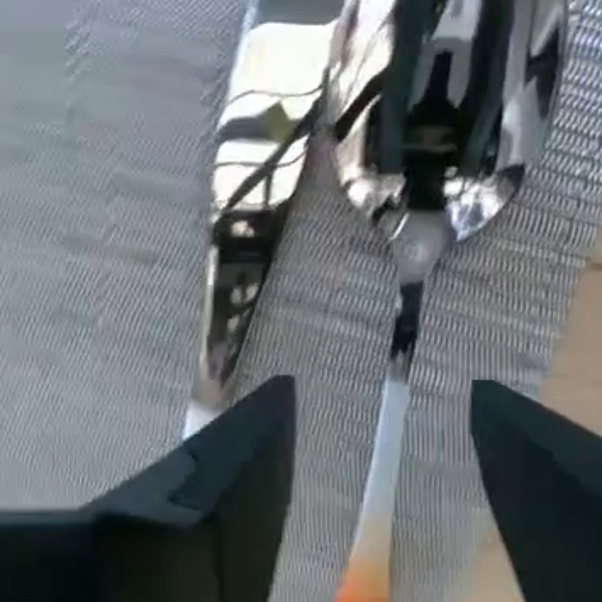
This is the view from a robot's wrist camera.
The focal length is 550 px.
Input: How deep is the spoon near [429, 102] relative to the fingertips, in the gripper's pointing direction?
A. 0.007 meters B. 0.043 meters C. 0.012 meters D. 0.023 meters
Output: D
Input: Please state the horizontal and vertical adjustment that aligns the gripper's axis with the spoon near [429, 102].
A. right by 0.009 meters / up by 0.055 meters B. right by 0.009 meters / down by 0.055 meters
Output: A
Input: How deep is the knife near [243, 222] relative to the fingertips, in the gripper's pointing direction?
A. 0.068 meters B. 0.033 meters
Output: B
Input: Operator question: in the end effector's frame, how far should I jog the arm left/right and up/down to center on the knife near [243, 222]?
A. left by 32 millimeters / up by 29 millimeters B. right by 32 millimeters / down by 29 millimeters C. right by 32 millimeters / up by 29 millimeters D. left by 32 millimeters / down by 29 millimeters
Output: A
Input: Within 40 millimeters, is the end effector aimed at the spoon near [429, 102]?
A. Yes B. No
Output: B
